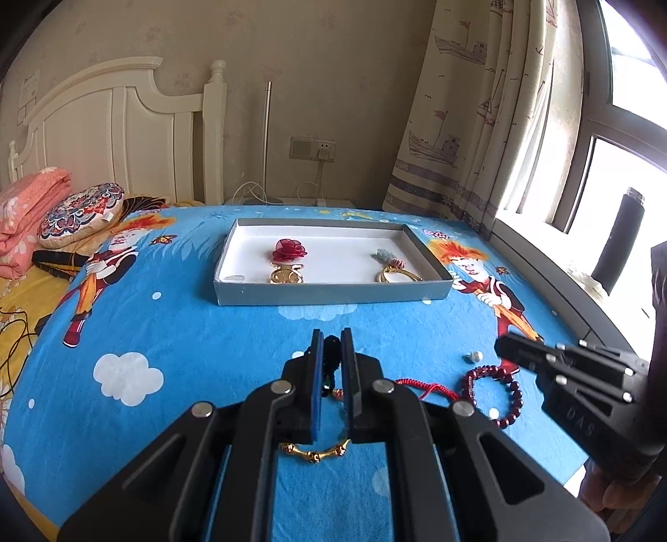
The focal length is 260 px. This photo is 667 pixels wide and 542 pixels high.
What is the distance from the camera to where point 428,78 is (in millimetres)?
598

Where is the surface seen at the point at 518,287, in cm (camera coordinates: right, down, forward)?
(34.6, 2.5, 38.7)

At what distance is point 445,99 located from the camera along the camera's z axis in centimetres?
58.9

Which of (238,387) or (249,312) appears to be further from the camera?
(249,312)

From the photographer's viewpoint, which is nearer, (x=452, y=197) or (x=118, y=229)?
(x=118, y=229)

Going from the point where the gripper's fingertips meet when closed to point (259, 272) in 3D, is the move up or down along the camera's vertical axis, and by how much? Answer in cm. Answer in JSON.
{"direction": "up", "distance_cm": 3.7}

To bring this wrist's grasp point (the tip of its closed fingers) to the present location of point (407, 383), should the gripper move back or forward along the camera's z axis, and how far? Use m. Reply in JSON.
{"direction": "forward", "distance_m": 0.084}

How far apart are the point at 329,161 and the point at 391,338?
0.87m

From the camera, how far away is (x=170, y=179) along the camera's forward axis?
82.9 centimetres

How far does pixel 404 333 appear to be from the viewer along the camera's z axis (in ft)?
0.89

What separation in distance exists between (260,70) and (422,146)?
2.143 feet

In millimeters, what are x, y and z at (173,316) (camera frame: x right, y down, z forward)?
(-177, 46, 244)

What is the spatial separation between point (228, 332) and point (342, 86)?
0.96 metres

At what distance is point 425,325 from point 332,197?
0.85 meters

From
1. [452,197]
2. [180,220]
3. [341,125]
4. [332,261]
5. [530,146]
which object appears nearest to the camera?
[332,261]

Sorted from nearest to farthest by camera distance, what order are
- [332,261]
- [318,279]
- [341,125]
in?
1. [318,279]
2. [332,261]
3. [341,125]

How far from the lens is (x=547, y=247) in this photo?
42.1cm

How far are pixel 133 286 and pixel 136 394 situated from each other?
0.550 feet

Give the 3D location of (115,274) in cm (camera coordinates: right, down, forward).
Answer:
(-31.7, 0.1, 27.6)

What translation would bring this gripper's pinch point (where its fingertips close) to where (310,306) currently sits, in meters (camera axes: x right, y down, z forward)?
(-0.025, 0.001, 0.159)

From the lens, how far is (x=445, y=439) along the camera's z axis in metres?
0.07

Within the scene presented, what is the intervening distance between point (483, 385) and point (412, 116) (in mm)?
800

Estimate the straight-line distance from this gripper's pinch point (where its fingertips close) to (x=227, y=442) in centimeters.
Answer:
7.6

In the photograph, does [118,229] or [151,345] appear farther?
[118,229]

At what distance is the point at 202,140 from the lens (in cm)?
78.5

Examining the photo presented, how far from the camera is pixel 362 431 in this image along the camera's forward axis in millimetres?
68

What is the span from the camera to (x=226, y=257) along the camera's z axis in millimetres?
312
